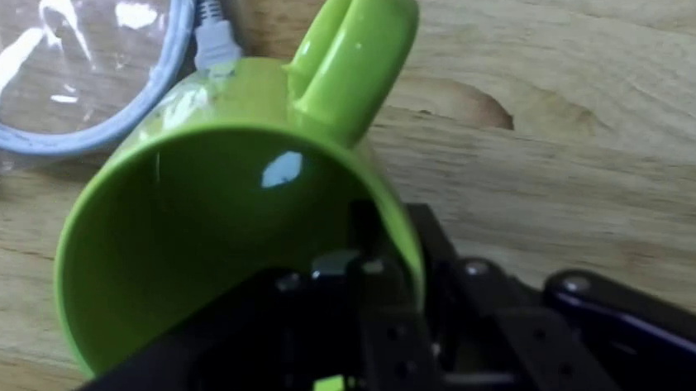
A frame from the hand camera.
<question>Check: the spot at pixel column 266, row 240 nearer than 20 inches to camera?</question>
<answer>yes</answer>
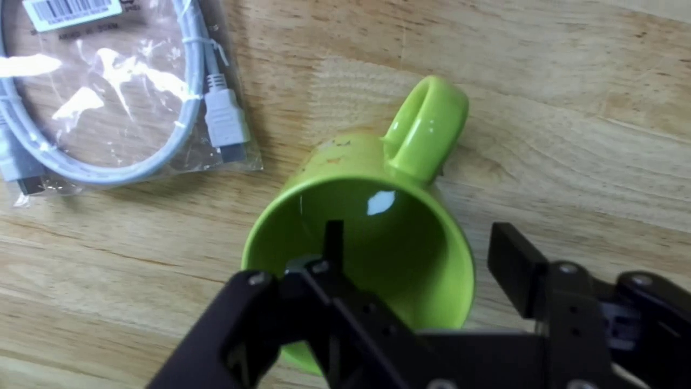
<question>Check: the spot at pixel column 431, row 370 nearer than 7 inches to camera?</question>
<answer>yes</answer>
